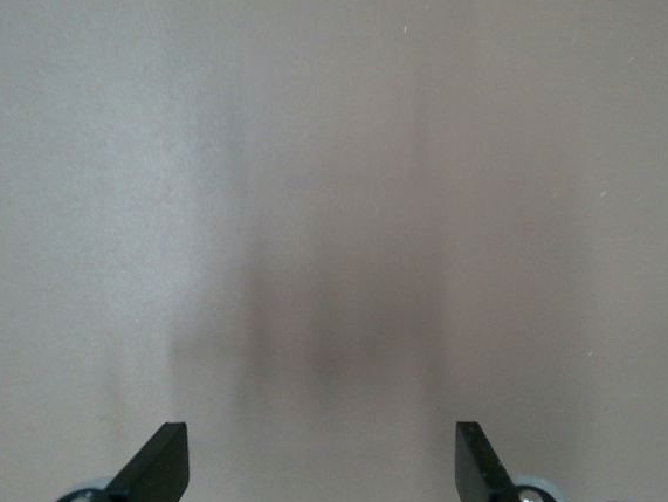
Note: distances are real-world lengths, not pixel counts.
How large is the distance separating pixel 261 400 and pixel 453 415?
0.11 meters

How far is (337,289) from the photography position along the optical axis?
246 millimetres

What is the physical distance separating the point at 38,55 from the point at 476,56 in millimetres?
224

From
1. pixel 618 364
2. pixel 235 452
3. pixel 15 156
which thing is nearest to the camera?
pixel 15 156

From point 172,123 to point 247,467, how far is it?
0.594 feet

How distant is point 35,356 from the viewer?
21.8 cm

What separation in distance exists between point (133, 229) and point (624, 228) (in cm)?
28.8

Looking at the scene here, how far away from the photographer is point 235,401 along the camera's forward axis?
9.32 inches

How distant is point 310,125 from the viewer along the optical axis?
241 mm

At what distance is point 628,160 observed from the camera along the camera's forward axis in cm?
28.0

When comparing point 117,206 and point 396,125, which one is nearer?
point 117,206

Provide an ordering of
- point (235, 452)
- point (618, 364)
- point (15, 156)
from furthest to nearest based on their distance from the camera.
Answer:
point (618, 364) → point (235, 452) → point (15, 156)

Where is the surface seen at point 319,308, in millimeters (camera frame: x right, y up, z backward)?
(-7, -31, -244)

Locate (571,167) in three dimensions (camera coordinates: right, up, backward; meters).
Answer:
(0.146, 0.051, -0.272)

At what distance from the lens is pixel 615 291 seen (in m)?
0.28

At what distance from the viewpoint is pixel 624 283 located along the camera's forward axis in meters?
0.28

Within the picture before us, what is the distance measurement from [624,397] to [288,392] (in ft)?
0.72

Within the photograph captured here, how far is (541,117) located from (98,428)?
29.5 centimetres

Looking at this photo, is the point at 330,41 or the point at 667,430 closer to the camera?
the point at 330,41

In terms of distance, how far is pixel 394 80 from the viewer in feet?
0.82

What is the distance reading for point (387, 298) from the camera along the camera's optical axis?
0.25 m

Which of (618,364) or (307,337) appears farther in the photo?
(618,364)

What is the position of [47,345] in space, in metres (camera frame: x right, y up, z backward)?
(-0.136, -0.045, -0.219)
